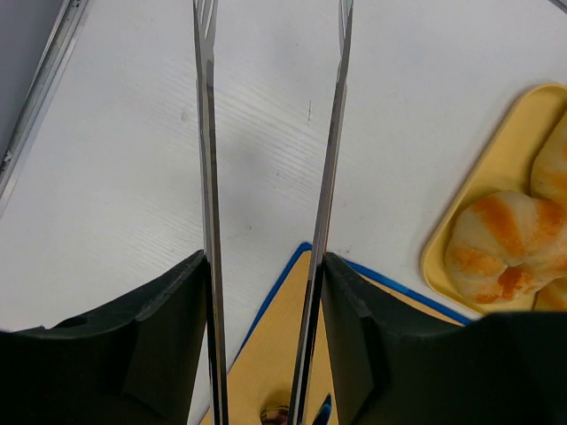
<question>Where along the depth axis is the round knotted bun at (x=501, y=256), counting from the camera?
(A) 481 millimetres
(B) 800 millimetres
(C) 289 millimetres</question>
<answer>(C) 289 millimetres</answer>
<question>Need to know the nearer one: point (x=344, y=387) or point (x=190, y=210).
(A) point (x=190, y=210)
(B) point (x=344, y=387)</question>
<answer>(B) point (x=344, y=387)</answer>
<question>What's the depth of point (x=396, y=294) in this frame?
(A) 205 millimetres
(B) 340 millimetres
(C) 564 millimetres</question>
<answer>(B) 340 millimetres</answer>
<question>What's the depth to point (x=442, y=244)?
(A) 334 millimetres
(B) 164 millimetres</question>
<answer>(A) 334 millimetres</answer>
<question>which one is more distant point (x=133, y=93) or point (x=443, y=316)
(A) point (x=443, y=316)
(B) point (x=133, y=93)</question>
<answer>(A) point (x=443, y=316)</answer>
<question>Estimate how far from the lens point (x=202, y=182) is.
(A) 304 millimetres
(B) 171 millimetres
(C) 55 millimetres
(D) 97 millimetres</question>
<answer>(A) 304 millimetres</answer>
